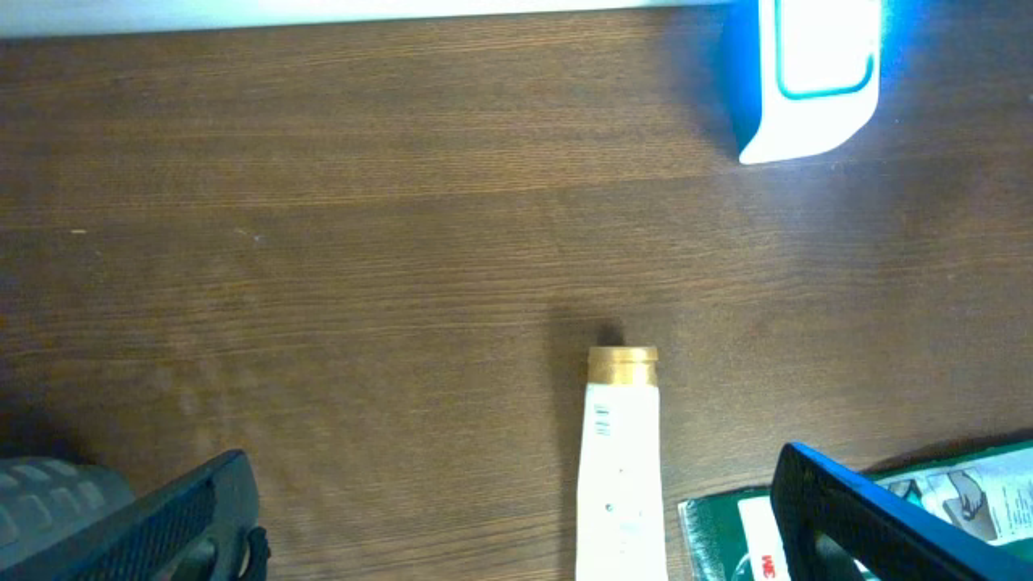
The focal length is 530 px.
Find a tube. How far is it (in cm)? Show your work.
Location: (622, 543)
Opposite edges: (580, 463), (659, 463)
Span in pixels = 659 - 580 = 79 px
Physical span ≈ 5.3 cm
Depth = focal length · physical span / span in pixels = 530 · 5.3 / 79 = 35.6 cm
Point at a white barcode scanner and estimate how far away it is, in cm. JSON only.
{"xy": [801, 42], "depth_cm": 35.7}
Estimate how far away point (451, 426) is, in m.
0.383
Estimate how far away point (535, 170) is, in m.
0.413
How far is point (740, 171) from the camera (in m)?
0.425
